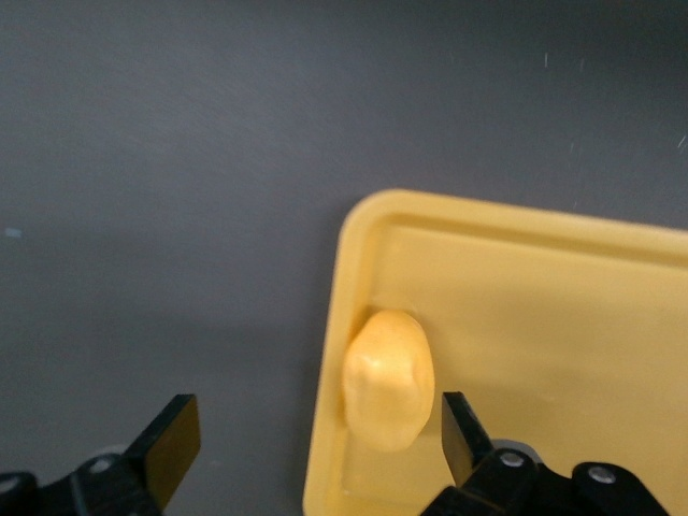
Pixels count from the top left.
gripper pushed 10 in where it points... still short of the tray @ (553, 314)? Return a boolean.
false

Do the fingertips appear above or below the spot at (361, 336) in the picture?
below

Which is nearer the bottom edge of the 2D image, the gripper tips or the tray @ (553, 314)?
the gripper tips

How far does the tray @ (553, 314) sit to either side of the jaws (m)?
0.159 m right

